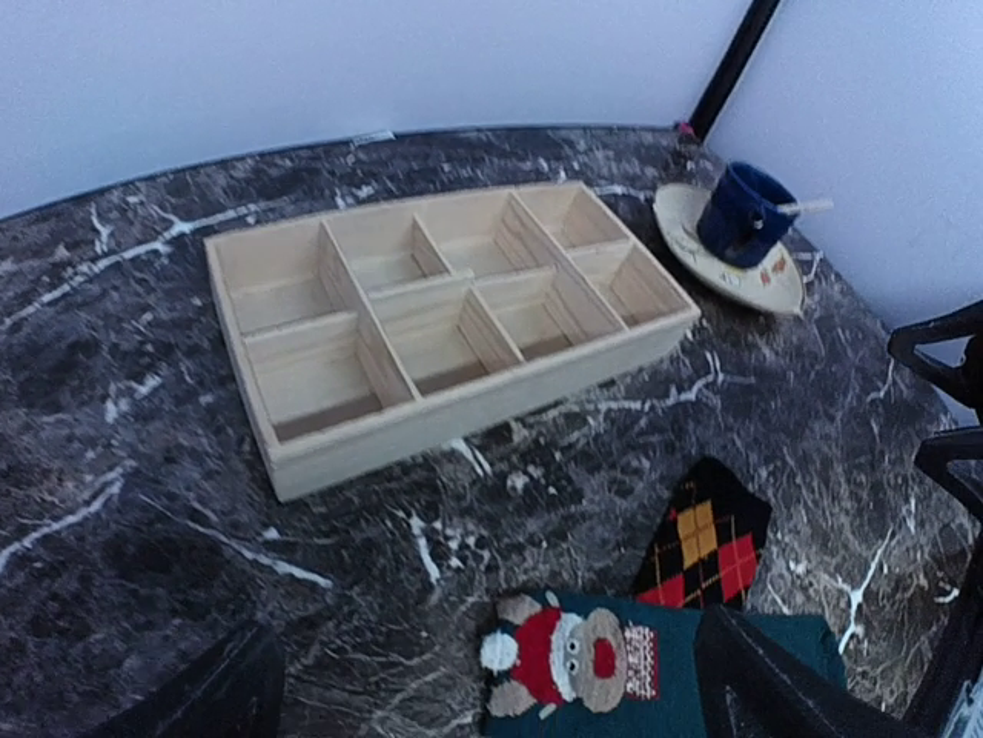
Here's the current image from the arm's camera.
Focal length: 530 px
Euclidean distance to the wooden tray at (366,314) from fingertips: 228 mm.
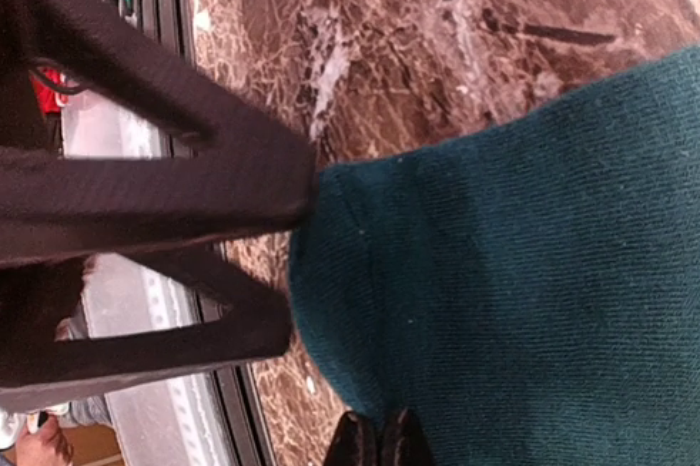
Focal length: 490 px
Euclidean distance to the sock at (595,284) from fingertips: 44 mm.
